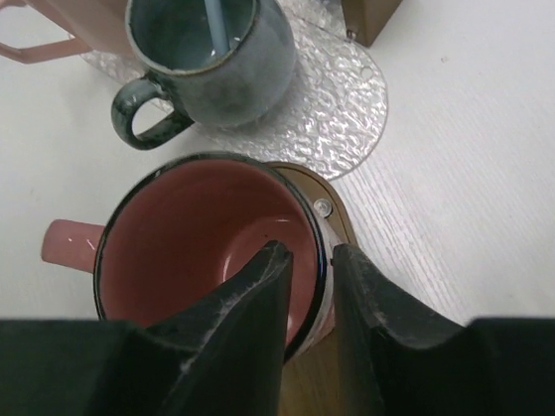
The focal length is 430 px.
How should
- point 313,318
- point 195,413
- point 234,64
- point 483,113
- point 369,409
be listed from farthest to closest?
point 483,113 > point 234,64 > point 313,318 > point 369,409 > point 195,413

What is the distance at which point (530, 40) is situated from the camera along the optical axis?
0.913 ft

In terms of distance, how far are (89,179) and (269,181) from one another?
231 millimetres

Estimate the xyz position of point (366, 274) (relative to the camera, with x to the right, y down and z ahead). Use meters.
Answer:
(0.023, 0.017, 0.107)

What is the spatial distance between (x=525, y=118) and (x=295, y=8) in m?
0.184

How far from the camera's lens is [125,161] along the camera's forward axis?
1.119 feet

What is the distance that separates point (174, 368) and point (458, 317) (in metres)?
0.254

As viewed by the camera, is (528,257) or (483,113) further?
(483,113)

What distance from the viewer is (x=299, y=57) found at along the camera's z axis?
1.040 feet

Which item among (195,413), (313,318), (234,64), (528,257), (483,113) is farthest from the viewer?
(483,113)

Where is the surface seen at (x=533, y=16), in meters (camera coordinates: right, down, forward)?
(0.180, -0.135, 0.280)

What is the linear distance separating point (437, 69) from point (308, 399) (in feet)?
0.770

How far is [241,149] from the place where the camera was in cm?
31.7

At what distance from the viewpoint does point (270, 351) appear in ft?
0.367

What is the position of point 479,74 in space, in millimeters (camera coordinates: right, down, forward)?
(141, -93, 283)

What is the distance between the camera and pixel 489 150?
273 mm

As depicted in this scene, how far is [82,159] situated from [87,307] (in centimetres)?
11.4

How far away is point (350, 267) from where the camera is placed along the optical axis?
0.114 meters

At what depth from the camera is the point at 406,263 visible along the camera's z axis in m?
0.275

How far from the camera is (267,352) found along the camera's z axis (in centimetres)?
10.8

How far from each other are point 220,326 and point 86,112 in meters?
0.330

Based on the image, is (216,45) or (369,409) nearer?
(369,409)

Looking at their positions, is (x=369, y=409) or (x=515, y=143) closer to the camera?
(x=369, y=409)
